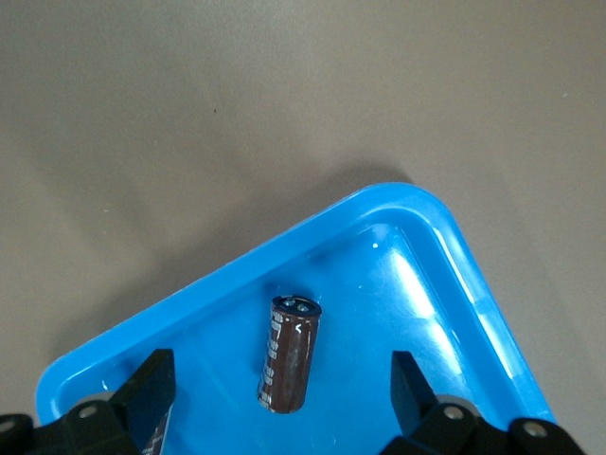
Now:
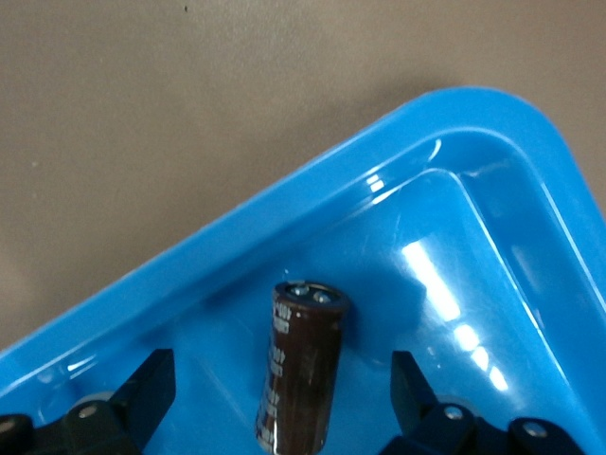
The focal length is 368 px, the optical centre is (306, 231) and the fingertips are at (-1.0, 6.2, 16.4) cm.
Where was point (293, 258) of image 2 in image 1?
[284, 278]
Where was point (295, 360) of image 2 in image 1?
[285, 349]
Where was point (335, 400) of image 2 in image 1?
[311, 373]
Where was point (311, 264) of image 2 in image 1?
[296, 283]
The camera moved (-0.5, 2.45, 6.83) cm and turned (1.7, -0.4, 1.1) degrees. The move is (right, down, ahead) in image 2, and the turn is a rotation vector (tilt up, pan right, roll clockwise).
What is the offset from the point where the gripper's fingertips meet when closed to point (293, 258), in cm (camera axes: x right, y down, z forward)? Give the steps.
Same point in image 1: (284, 278)
Lens distortion: small
Without the rotation = (284, 278) rotated by (-1.7, 0.4, -1.1) degrees = (288, 290)
Parallax in y = 290 - 258 = 32 px
Pixels from centre = 290 - 231 = 59 px
Depth = (focal length * move down - pixels from centre * move ahead) / parallax = (368 * 2.45 - 59 * 6.83) / 32 = (901.6 - 402.97) / 32 = 498.63 / 32 = 15.6 cm
Right of the camera = (x - centre x) * depth / focal length = (293 - 306) * 15.6 / 368 = -0.6 cm
Down from the camera = (y - centre y) * depth / focal length = (258 - 231) * 15.6 / 368 = 1.1 cm
Offset = (right, down, depth) - fingertips = (-0.6, 1.1, 15.6) - (-1.0, 6.2, 16.4) = (0.4, -5.1, -0.8) cm
Between the fingers? no
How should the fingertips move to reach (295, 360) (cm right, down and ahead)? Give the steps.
Same point in image 1: (285, 349)
Lens distortion: small
Without the rotation = (285, 349) rotated by (-1.7, 0.4, -1.1) degrees = (290, 361)
Parallax in x = 290 - 295 = -5 px, too small to triangulate
Estimated depth: about 12.5 cm
Right of the camera = (x - centre x) * depth / focal length = (295 - 306) * 12.5 / 368 = -0.4 cm
Down from the camera = (y - centre y) * depth / focal length = (360 - 231) * 12.5 / 368 = 4.4 cm
Offset = (right, down, depth) - fingertips = (-0.4, 4.4, 12.5) - (-1.0, 6.2, 16.4) = (0.6, -1.8, -3.9) cm
Between the fingers? no
